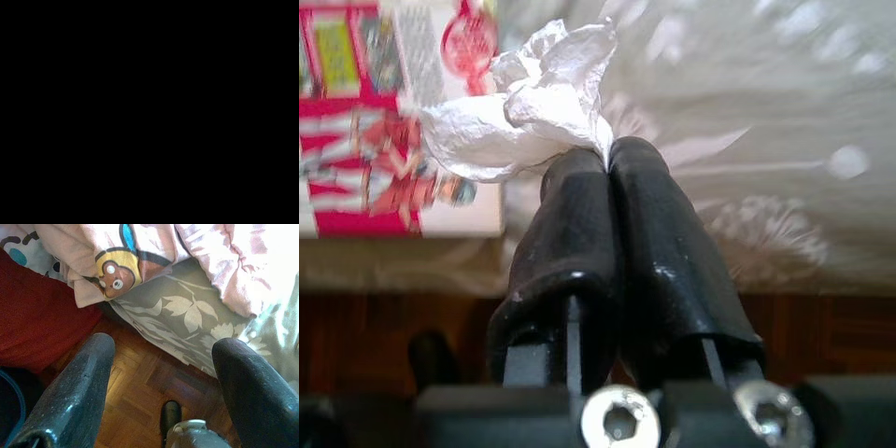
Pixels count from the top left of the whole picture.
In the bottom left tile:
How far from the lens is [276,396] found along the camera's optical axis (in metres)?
0.058

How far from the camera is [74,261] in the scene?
24.9 centimetres

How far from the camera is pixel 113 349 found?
9.9cm

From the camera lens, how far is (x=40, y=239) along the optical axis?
0.893 feet

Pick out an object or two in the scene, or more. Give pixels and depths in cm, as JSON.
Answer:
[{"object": "wood floor", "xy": [136, 401], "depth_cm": 64.9}]

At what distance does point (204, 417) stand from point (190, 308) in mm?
485

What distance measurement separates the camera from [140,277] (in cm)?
23.4

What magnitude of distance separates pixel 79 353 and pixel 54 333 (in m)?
0.536

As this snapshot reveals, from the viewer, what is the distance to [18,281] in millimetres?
396

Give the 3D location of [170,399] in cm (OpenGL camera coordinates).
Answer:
(7.2, -21.5, -64.4)

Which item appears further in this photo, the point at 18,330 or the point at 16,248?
the point at 18,330

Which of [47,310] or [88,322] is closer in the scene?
[47,310]

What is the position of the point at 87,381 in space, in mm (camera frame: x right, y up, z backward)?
(-20, -15, -63)

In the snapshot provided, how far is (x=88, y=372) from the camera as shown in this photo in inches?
2.57

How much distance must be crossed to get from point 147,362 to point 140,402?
0.140 meters

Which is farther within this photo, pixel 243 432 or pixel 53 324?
pixel 53 324

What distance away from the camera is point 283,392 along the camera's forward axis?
59 millimetres

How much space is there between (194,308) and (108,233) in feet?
0.503
